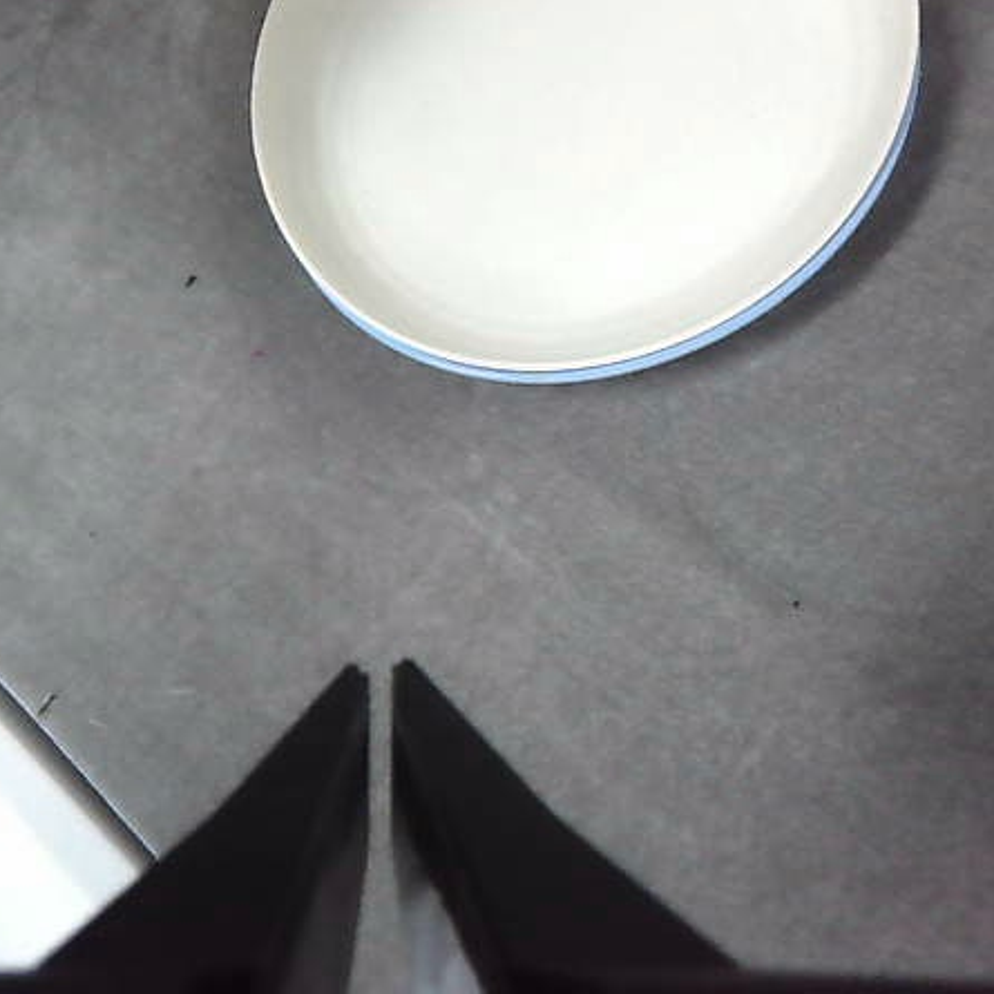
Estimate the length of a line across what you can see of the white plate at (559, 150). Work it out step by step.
Actual span ≈ 19.7 cm
Opposite edges: (255, 151), (896, 151)
Apparent span = 896 − 255 = 641 px
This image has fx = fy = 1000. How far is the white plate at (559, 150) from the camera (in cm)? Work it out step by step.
Depth = focal length × actual span / apparent span = 1000 × 19.7 / 641 = 30.7 cm
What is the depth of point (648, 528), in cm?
29.7
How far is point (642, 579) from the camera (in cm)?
29.4
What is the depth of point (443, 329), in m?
0.318
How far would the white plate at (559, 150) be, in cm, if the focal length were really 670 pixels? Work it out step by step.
Depth = focal length × actual span / apparent span = 670 × 19.7 / 641 = 20.6 cm
